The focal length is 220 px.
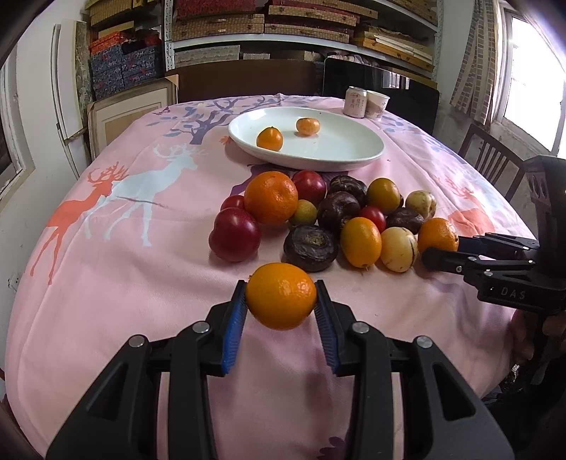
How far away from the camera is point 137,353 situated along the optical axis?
56 millimetres

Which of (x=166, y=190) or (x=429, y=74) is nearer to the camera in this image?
(x=166, y=190)

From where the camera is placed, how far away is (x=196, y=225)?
0.20 meters

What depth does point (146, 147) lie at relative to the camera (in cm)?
32.2

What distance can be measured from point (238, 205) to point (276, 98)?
1.923 feet

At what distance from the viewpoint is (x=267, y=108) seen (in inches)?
15.38

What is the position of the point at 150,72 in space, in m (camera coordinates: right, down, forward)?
(-0.810, -1.009, 0.897)

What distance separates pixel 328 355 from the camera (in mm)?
75

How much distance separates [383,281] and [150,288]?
0.614ft

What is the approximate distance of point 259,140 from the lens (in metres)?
0.28

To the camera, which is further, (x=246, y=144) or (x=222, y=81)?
(x=222, y=81)

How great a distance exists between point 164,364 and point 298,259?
0.12 metres

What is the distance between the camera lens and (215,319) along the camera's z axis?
8.4 centimetres

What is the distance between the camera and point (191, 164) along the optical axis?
0.28 meters

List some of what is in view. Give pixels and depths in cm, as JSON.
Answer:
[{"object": "pink deer-print tablecloth", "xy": [105, 283], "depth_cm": 13.7}]

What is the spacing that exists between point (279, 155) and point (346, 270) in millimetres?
151

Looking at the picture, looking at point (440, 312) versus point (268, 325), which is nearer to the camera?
point (268, 325)

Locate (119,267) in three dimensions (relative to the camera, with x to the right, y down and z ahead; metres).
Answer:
(-0.139, 0.030, 0.150)
